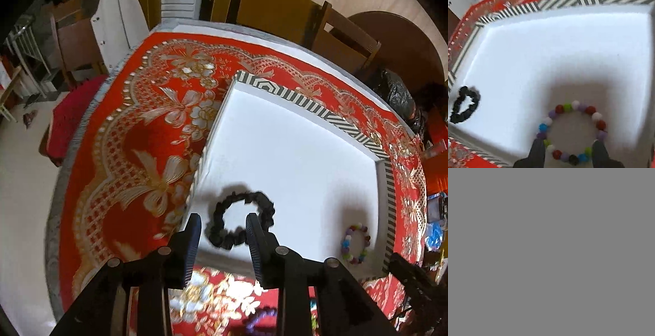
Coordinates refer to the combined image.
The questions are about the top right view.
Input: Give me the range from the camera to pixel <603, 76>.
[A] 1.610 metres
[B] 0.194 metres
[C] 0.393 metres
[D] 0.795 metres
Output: B
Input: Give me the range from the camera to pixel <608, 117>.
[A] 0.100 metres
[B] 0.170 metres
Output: B
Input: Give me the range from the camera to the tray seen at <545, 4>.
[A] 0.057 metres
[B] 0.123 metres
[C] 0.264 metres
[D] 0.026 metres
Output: C
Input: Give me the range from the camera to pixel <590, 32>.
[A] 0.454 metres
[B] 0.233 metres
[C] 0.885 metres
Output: B
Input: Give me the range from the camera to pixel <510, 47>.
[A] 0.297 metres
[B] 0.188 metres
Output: A
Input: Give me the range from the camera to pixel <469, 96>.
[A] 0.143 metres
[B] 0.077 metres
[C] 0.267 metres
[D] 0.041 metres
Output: C
